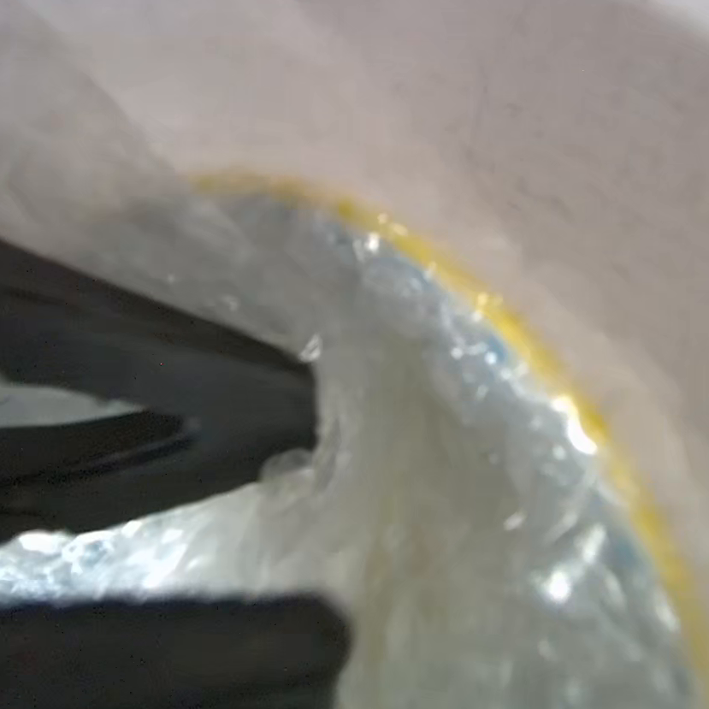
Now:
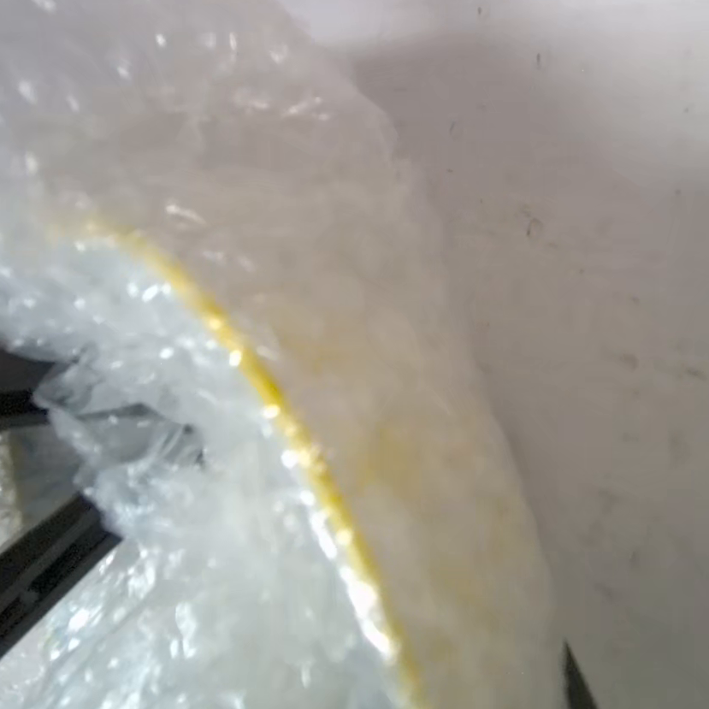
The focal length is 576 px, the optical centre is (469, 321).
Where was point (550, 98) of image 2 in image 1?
out of view
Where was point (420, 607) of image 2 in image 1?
moved
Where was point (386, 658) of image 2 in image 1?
moved
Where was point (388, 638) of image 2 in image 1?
moved
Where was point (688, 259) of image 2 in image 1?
out of view
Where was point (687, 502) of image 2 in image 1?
out of view
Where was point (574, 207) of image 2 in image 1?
out of view
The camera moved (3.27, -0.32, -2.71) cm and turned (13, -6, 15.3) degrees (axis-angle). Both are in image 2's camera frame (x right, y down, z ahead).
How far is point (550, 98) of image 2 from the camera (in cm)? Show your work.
Same point in image 1: out of view, so can't triangulate
Depth ≈ 11.8 cm
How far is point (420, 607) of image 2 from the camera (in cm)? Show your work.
Same point in image 1: it moved, so can't triangulate
Depth ≈ 6.2 cm
